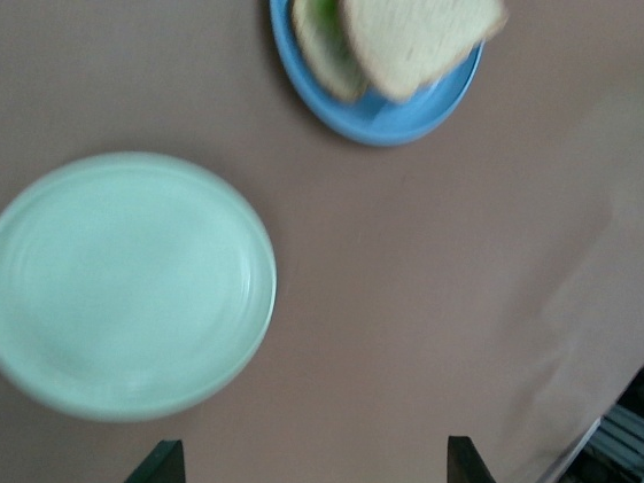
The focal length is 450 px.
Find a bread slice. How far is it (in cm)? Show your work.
Location: (322, 40)
Edge pixels: (304, 58), (346, 41)
Apparent size = sqrt((346 - 304)^2 + (58 - 41)^2) = 45 px
True size: about 3.6 cm
Distance from the camera = focal length * true size / apparent size = 450 * 3.6 / 45 = 36.0 cm
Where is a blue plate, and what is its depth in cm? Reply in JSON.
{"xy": [374, 121], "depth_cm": 38.9}
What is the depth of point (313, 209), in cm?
39.8
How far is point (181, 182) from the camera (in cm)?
32.8
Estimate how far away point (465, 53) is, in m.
0.373
